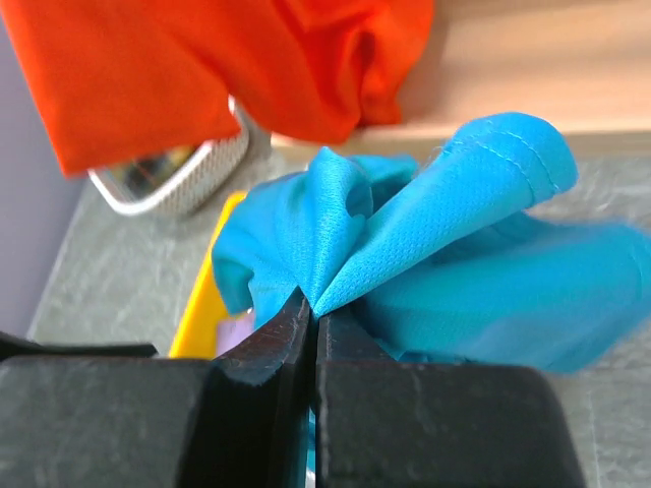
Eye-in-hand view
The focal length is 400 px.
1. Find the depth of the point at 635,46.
460 millimetres.
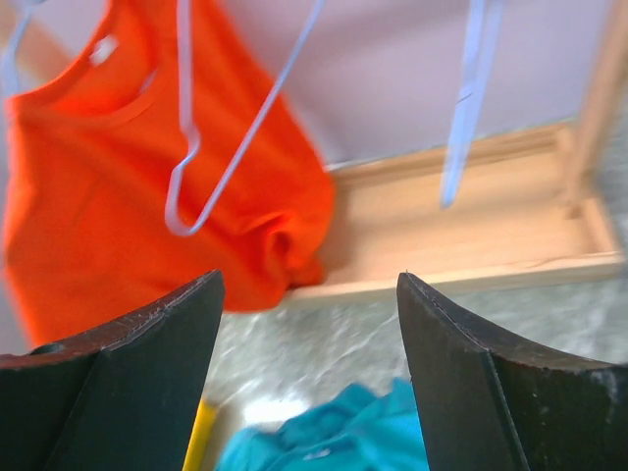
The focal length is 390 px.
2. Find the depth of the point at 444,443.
91 millimetres.
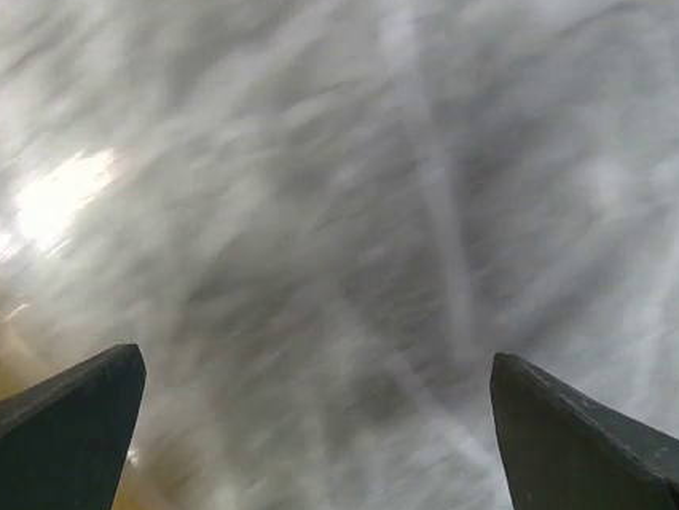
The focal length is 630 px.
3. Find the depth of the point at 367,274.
178 millimetres.
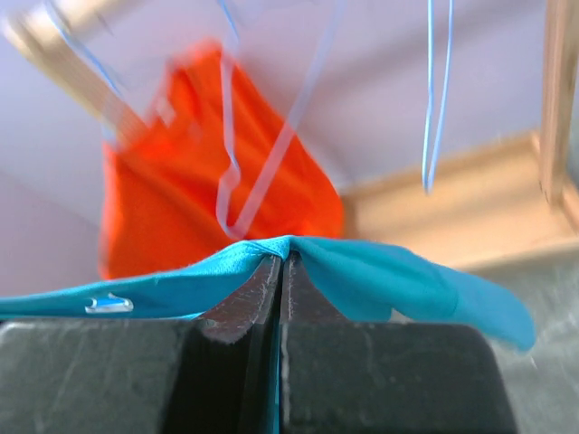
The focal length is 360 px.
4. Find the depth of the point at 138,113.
448 millimetres.
